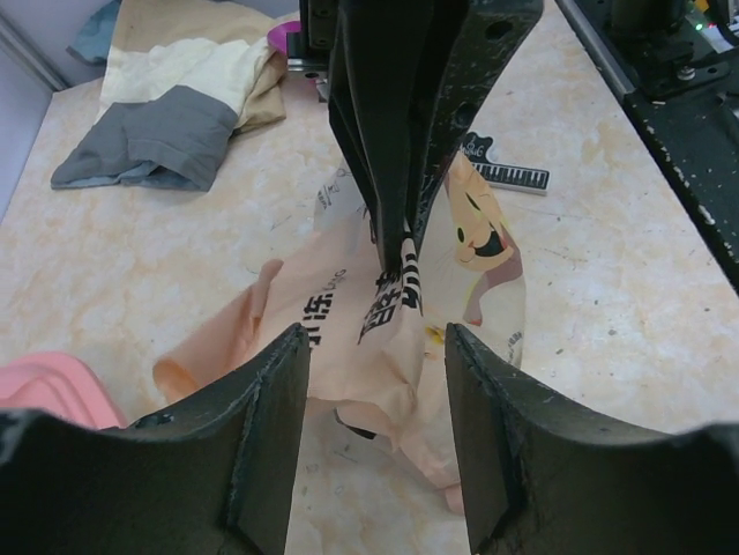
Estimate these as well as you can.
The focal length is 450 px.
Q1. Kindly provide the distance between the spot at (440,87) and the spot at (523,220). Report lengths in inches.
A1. about 10.2 inches

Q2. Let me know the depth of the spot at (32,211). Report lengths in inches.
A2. about 21.5 inches

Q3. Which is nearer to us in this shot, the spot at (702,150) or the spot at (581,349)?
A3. the spot at (581,349)

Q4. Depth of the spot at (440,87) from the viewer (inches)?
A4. about 5.3 inches

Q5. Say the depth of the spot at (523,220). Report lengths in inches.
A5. about 14.6 inches

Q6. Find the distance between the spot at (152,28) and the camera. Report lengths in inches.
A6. about 23.2 inches

